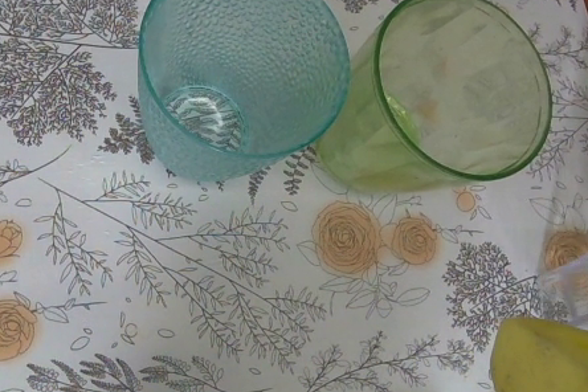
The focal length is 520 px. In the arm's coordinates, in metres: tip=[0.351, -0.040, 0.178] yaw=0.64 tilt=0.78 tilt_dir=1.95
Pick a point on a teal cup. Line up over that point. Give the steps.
Teal cup: pixel (240, 69)
Where the gripper would land: (150, 330)
Gap right in the image ≈ 0.037 m
Gap up in the image ≈ 0.122 m
Image right, in the arm's axes = (cos(yaw), sin(yaw)) = (cos(0.64), sin(0.64)) = (0.802, 0.597)
Image up, in the arm's axes = (-sin(yaw), cos(yaw)) = (-0.597, 0.802)
Move = gap right × image right + gap up × image up = 0.037 × (0.802, 0.597) + 0.122 × (-0.597, 0.802) = (-0.043, 0.120) m
Goal = tip + move = (0.351, -0.040) + (-0.043, 0.120) = (0.308, 0.080) m
Distance to move = √((-0.043)² + 0.120²) = 0.127 m
Lined up already (within 0.02 m)? 0.127 ≥ 0.02, so no
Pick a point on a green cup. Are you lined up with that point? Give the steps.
Green cup: pixel (446, 87)
Where the gripper would land: (150, 330)
Gap right in the image ≈ 0.142 m
Gap up in the image ≈ 0.115 m
Image right, in the arm's axes = (cos(yaw), sin(yaw)) = (cos(0.64), sin(0.64)) = (0.802, 0.597)
Image up, in the arm's axes = (-sin(yaw), cos(yaw)) = (-0.597, 0.802)
Move = gap right × image right + gap up × image up = 0.142 × (0.802, 0.597) + 0.115 × (-0.597, 0.802) = (0.045, 0.177) m
Goal = tip + move = (0.351, -0.040) + (0.045, 0.177) = (0.396, 0.137) m
Distance to move = √(0.045² + 0.177²) = 0.183 m
Lined up (within 0.02 m)? 0.183 ≥ 0.02, so no
